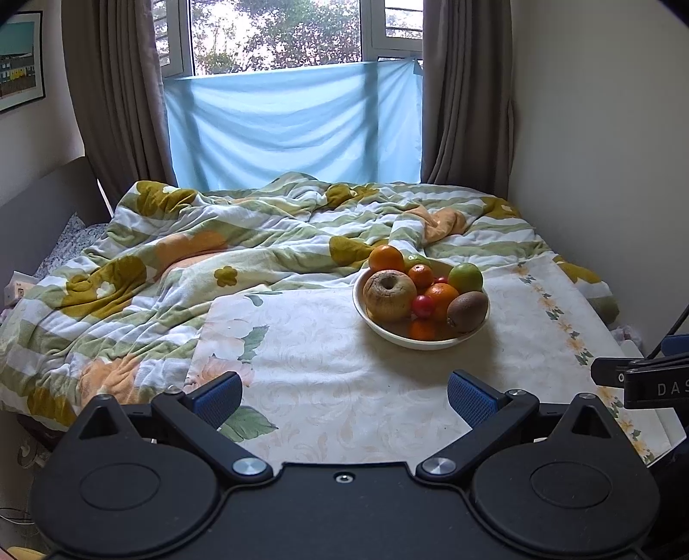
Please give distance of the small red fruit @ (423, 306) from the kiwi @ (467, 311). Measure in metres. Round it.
0.06 m.
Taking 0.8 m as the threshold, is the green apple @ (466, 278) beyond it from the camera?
No.
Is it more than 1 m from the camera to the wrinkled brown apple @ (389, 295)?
No.
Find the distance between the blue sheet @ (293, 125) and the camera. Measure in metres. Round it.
1.38 m.
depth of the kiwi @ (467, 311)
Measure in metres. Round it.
0.37 m.
